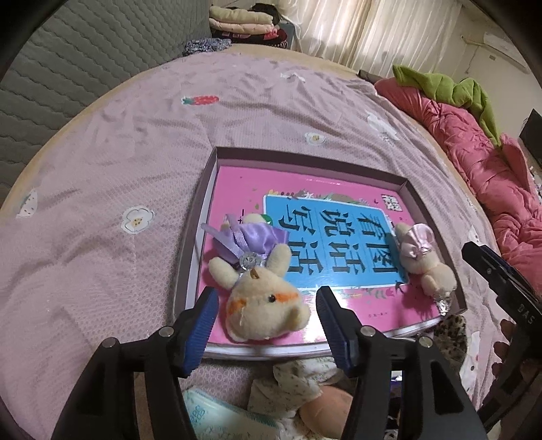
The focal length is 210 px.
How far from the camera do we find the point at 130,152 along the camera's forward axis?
23.2 centimetres

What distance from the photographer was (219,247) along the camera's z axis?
16.2 centimetres

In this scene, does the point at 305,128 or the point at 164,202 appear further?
the point at 305,128

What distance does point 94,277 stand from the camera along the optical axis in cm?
14.5

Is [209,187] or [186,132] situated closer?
[209,187]

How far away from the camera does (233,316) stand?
13.4 cm

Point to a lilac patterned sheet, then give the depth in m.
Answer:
[119,152], 0.227 m

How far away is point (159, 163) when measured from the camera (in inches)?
9.12

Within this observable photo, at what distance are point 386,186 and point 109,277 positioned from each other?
0.383m

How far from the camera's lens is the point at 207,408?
0.307 feet

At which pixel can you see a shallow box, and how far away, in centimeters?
(200, 210), 19.0 centimeters

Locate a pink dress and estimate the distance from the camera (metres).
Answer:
(418, 240), 0.191 metres

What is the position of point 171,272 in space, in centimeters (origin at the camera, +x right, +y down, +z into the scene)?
(-8.6, 3.2, 17.0)

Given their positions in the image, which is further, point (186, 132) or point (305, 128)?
point (305, 128)

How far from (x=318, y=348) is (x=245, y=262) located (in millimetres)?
83

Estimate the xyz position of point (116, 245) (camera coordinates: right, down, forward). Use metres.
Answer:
(-0.152, 0.009, 0.167)

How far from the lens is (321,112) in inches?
15.06

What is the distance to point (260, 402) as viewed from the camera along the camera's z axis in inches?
4.50

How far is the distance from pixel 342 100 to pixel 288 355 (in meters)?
0.599

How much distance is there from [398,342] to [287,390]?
0.080m

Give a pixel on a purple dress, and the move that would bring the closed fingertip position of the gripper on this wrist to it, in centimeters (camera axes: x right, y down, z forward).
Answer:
(261, 239), offset (-0.5, -3.3, 3.1)
